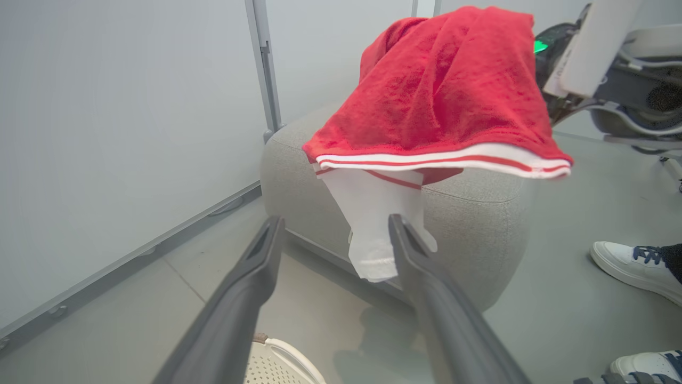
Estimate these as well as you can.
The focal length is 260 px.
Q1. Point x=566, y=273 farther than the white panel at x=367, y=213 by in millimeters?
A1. 402 millimetres

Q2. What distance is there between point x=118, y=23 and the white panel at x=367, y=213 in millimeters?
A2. 607 millimetres

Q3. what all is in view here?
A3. Gripper fingers, some draped fabric items, a padded seat, a basket-like item, part of another robot arm, wall panels and someone's shoes.

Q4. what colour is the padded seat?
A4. light grey

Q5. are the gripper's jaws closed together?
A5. No, the two fingers are spread apart.

